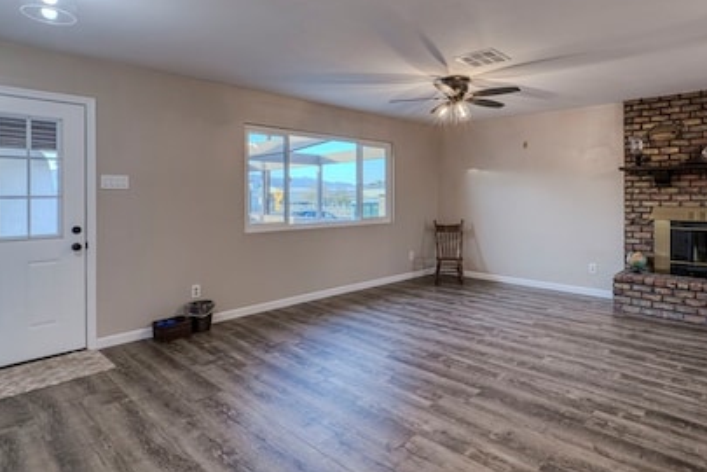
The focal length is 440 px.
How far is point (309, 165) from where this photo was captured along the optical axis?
552cm

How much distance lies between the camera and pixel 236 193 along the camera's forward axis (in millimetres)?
4832

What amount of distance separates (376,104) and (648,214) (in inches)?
140

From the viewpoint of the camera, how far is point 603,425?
255cm

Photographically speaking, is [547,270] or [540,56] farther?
[547,270]

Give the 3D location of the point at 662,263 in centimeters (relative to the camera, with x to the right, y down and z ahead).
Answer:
(363, 31, 490)

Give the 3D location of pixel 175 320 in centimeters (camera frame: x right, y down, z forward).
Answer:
(-163, 76, 437)

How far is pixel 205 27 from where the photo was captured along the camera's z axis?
3004 mm

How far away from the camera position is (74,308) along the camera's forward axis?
13.0 feet

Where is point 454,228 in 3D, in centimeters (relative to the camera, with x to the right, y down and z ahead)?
(160, -15, 674)

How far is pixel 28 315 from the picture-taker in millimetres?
3782

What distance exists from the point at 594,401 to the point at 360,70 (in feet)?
10.3

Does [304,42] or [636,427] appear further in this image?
[304,42]

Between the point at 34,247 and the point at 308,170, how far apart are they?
110 inches

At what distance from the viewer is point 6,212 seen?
11.9 ft

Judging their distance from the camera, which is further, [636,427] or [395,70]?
[395,70]

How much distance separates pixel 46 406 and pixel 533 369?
10.9 ft

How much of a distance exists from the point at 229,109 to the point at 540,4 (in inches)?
130

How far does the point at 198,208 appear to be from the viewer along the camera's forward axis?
4.58m

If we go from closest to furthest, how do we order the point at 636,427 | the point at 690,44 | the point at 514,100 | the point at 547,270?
1. the point at 636,427
2. the point at 690,44
3. the point at 514,100
4. the point at 547,270

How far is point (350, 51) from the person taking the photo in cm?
337

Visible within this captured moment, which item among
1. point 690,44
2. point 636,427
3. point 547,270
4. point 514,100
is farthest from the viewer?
point 547,270

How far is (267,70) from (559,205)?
4.14m
